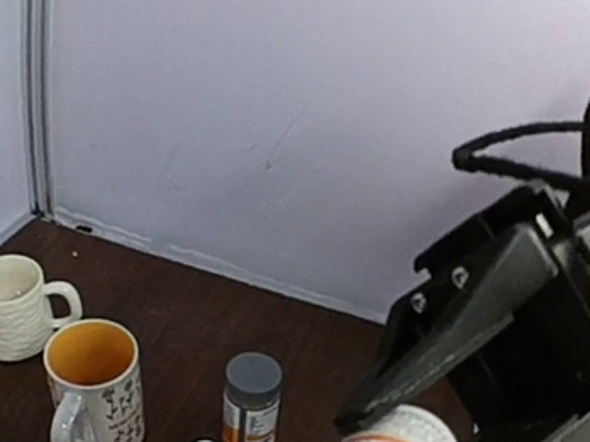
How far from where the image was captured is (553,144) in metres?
0.639

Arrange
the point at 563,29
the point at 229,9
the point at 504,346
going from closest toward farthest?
1. the point at 504,346
2. the point at 563,29
3. the point at 229,9

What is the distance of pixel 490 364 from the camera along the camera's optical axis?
0.625 ft

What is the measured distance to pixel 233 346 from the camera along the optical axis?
0.684 metres

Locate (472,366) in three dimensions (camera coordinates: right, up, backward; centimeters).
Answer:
(6.4, -5.2, -19.5)

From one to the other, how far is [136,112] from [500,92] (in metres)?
0.498

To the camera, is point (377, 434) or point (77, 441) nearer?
point (377, 434)

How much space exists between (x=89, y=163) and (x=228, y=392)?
513 mm

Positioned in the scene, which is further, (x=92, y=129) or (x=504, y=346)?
(x=92, y=129)

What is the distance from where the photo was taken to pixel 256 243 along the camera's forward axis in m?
0.839

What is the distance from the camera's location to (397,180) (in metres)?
0.732

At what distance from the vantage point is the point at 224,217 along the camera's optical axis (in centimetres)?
83.6

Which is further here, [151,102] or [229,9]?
[151,102]

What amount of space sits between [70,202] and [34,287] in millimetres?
314

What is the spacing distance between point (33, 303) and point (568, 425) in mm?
581

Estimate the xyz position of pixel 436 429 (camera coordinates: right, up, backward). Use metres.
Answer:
(0.035, -0.053, -0.134)

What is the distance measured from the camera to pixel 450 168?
704mm

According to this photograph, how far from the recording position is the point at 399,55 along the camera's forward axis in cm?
66.0

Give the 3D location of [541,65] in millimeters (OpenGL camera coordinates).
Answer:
(283, 190, -612)

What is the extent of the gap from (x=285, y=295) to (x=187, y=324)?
0.486ft

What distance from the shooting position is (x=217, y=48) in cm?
72.5

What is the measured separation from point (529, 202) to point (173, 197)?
714 mm

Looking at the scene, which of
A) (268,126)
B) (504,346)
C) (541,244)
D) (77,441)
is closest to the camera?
(541,244)
